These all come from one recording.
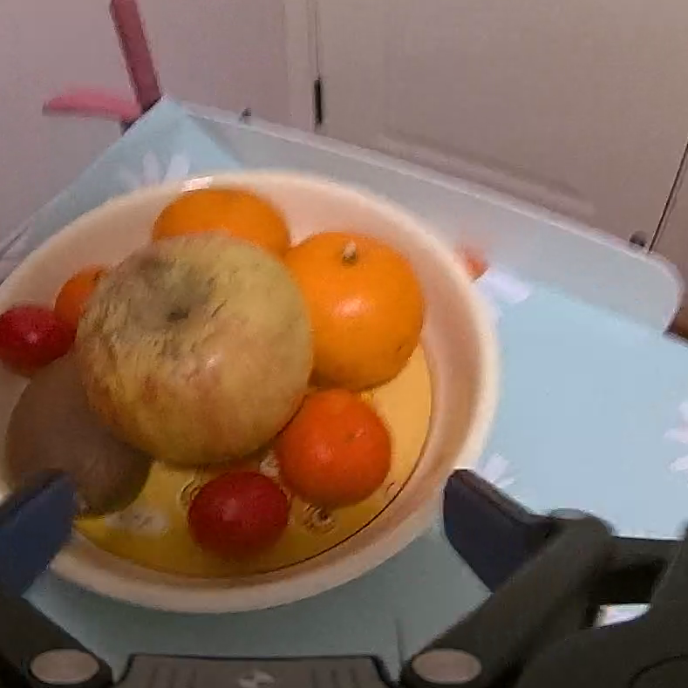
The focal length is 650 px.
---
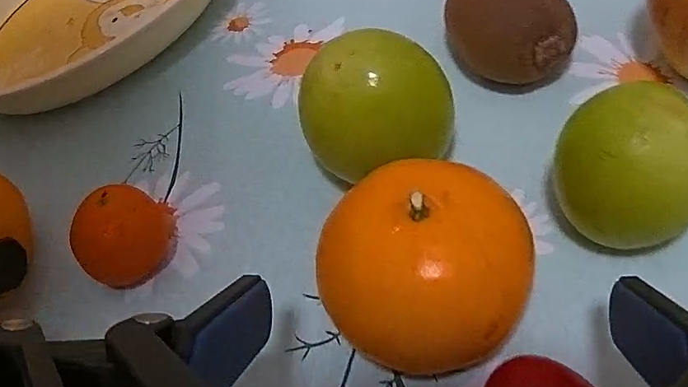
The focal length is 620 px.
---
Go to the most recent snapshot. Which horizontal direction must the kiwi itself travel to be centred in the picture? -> left
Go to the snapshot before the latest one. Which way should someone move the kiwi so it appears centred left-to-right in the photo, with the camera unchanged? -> right
